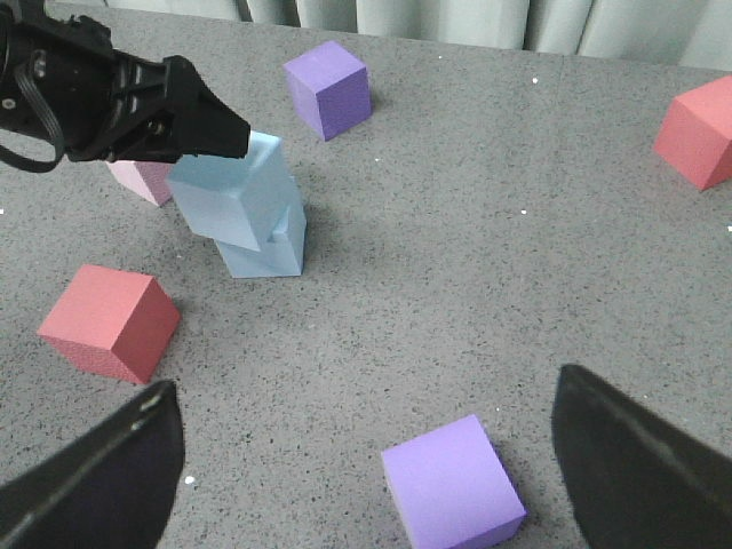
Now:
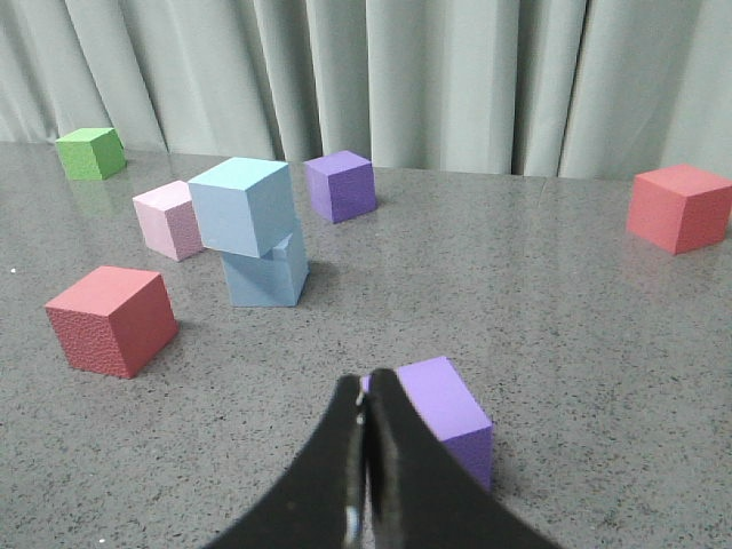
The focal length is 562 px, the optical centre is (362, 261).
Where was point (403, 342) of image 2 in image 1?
[418, 329]
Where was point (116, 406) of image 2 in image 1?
hidden
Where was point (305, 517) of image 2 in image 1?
on the gripper
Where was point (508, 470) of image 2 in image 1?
[528, 494]
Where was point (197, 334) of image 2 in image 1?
[202, 320]
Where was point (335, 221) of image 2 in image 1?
[327, 138]
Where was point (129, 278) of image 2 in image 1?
[121, 285]
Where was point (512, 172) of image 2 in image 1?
[526, 44]
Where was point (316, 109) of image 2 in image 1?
out of view
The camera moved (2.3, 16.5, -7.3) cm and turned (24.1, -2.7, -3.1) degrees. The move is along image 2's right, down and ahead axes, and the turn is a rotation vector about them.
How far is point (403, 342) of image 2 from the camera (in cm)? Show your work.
Same point in image 1: (418, 329)
Lens distortion: small
With the camera's turn undone = (418, 329) rotated by (-24.1, 2.7, 3.1) degrees = (445, 605)
Disparity in y = 605 - 342 = 263 px
Pixels from centre = 605 - 261 = 344 px
Depth = (focal length · move down - pixels from centre · move ahead) / disparity = (562 · 16.5 - 344 · (-7.3)) / 263 = (9273 - (-2511.2)) / 263 = 11784.2 / 263 = 44.8 cm
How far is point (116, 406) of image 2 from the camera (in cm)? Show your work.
Same point in image 1: hidden, so can't triangulate
Depth by eye ≈ 41.2 cm
